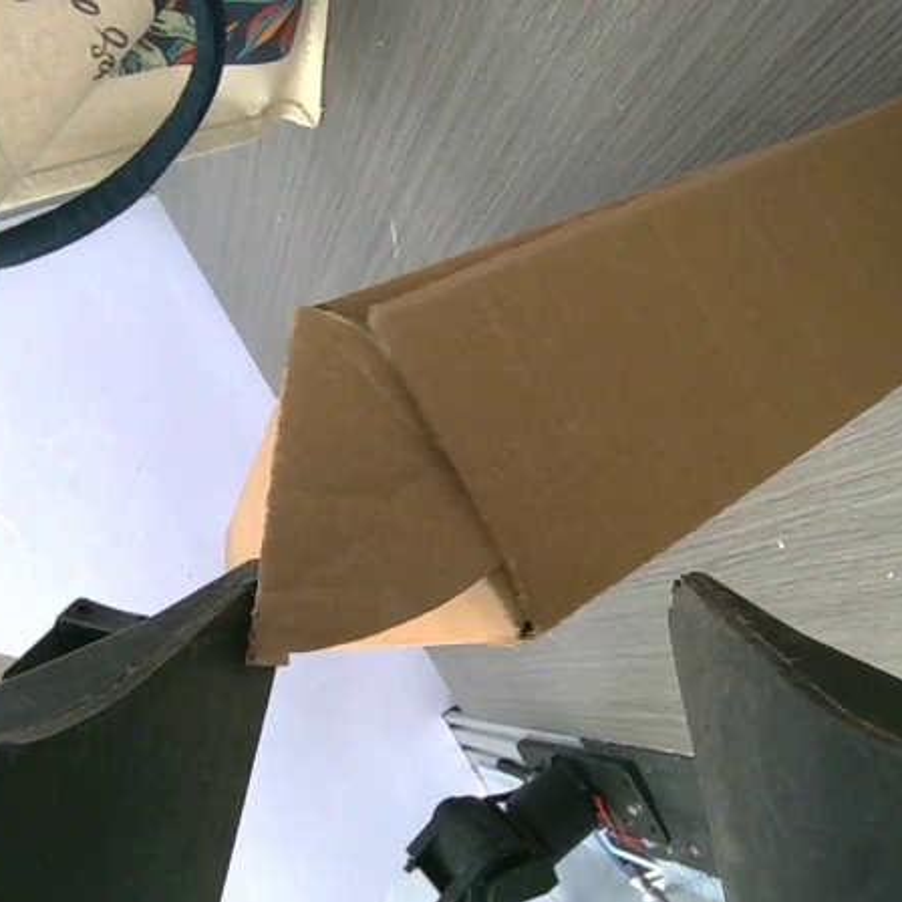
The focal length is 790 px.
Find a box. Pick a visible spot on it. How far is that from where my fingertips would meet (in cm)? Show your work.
Where the fingertips would meet: pixel (475, 578), depth ≈ 14.9 cm
Box: pixel (508, 421), depth ≈ 12.7 cm
Ahead = object depth - fingertip depth = 12.7 - 14.9 = -2.2 cm
Right of the fingertips ≈ 0.6 cm
Down from the fingertips ≈ -2.8 cm
Total distance = √(ahead² + right² + down²) = √((-2.2)² + 0.6² + (-2.8)²) = 3.6 cm
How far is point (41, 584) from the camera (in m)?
0.803
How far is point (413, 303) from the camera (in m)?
0.123
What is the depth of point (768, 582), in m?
0.359
